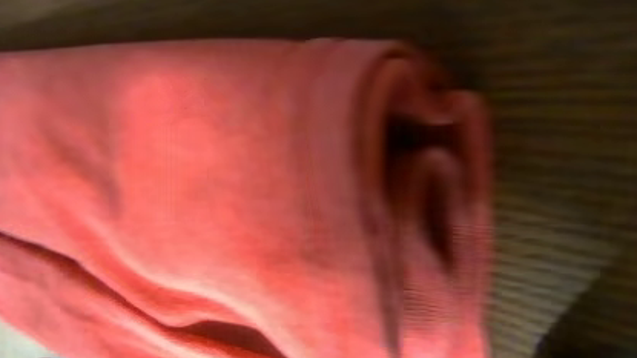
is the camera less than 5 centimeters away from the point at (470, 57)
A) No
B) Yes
A
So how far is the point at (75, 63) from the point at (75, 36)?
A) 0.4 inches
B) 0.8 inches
B
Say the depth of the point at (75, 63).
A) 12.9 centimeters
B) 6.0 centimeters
A
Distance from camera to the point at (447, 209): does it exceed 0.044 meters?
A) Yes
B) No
A
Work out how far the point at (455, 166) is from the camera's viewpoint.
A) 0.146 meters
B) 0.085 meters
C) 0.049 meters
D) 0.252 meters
B
